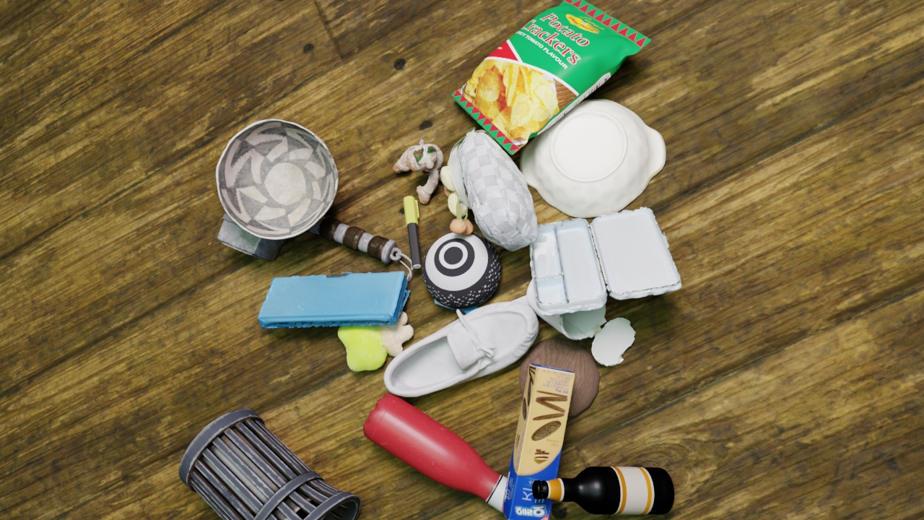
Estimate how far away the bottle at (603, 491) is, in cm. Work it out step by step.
Endpoints: (532, 491), (674, 491)
Actual span ≈ 18.3 cm
Span in pixels = 674 − 532 = 142 px
Focal length ≈ 660 px
Depth = focal length × actual span ÷ span in pixels = 660 × 18.3 ÷ 142 = 85.1 cm
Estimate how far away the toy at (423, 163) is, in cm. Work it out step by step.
Endpoints: (404, 151), (435, 189)
Actual span ≈ 7.6 cm
Span in pixels = √((435 − 404)² + (189 − 151)²) = 49 px
Depth = focal length × actual span ÷ span in pixels = 660 × 7.6 ÷ 49 = 102.4 cm
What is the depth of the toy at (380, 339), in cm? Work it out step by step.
Endpoints: (343, 344), (413, 328)
Actual span ≈ 11.1 cm
Span in pixels = √((413 − 343)² + (344 − 328)²) = 72 px
Depth = focal length × actual span ÷ span in pixels = 660 × 11.1 ÷ 72 = 101.8 cm
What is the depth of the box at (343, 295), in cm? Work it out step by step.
Endpoints: (262, 303), (407, 298)
Actual span ≈ 22.8 cm
Span in pixels = √((407 − 262)² + (303 − 298)²) = 145 px
Depth = focal length × actual span ÷ span in pixels = 660 × 22.8 ÷ 145 = 103.8 cm
